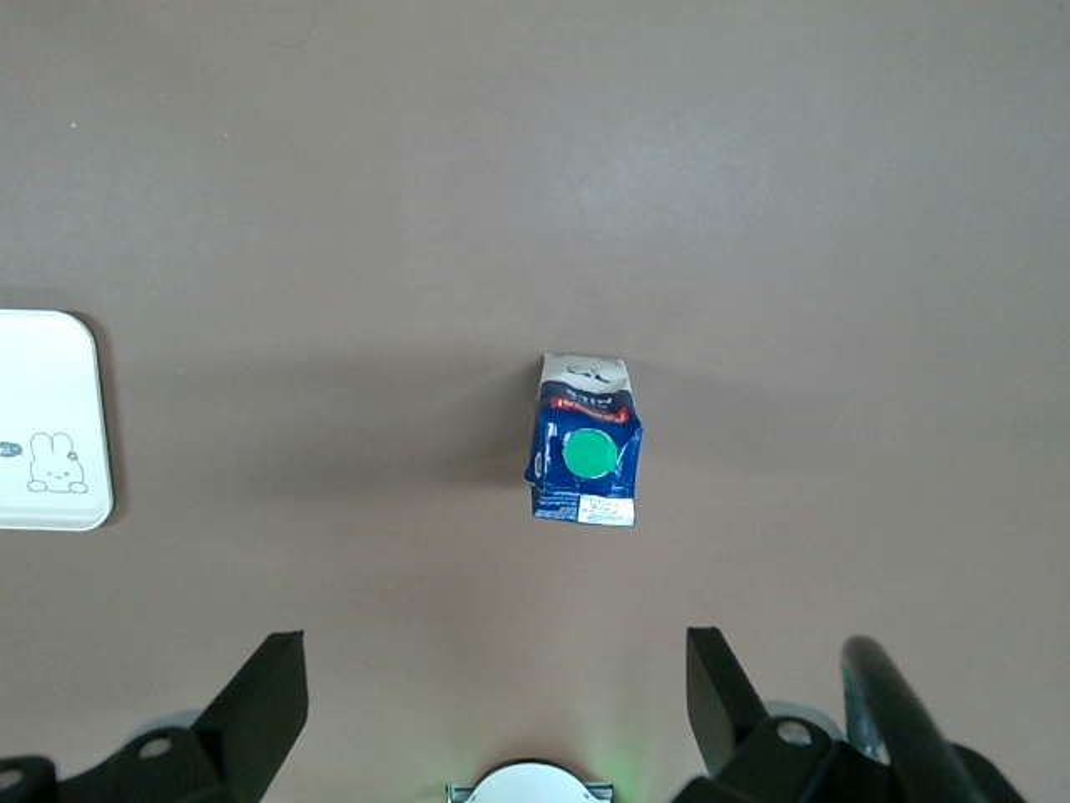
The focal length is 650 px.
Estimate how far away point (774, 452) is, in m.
0.627
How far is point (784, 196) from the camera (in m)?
0.573
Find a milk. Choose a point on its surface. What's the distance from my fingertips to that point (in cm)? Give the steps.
Where the fingertips would meet: at (496, 639), depth ≈ 16.4 cm
Milk: at (585, 442), depth ≈ 42.2 cm
Forward = object depth − fingertip depth = 42.2 − 16.4 = 25.8 cm
Right of the fingertips ≈ 4.1 cm
Down from the fingertips ≈ -3.5 cm
Total distance = √(forward² + right² + down²) = √(25.8² + 4.1² + (-3.5)²) = 26.4 cm
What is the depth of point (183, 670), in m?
0.693
